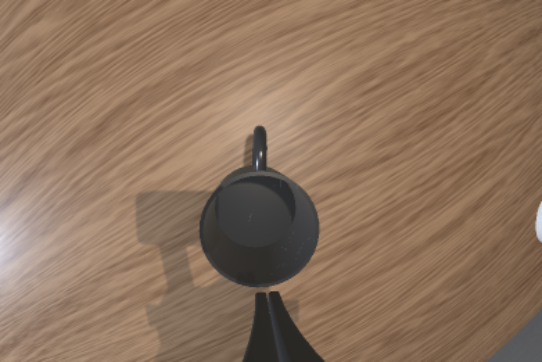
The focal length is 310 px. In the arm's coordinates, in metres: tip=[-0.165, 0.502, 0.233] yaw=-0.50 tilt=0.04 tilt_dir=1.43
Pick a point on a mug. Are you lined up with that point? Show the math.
Mug: pixel (258, 223)
Spot straight below the gripper: (255, 223)
Offset right in the picture ≈ 0.003 m
Offset up in the picture ≈ -0.001 m
Picture right, in the arm's axes = (cos(yaw), sin(yaw)) = (cos(-0.50), sin(-0.50)) = (0.878, -0.479)
Picture up, in the arm's axes = (-sin(yaw), cos(yaw)) = (0.479, 0.878)
Move = offset right × picture right + offset up × picture up = 0.003 × (0.878, -0.479) + (-0.001) × (0.479, 0.878) = (0.002, -0.002) m
Target = tip + move = (-0.165, 0.502) + (0.002, -0.002) = (-0.163, 0.500) m
Length of the move = √(0.002² + (-0.002)²) = 0.003 m
Lined up (within 0.02 m)? 0.003 < 0.02, so yes
